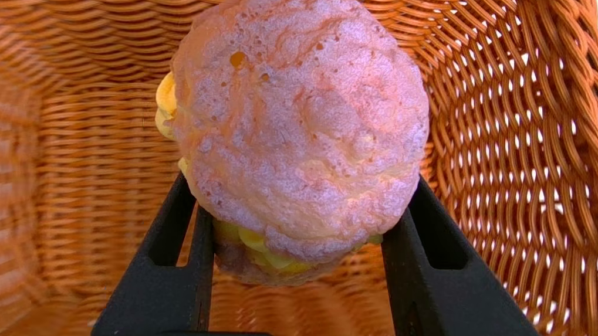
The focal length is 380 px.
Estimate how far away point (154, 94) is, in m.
0.23
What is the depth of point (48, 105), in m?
0.23
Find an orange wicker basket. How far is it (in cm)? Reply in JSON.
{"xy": [30, 36], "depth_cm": 19.9}
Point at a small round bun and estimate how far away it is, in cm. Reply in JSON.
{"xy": [299, 125], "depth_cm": 7.3}
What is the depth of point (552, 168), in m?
0.16
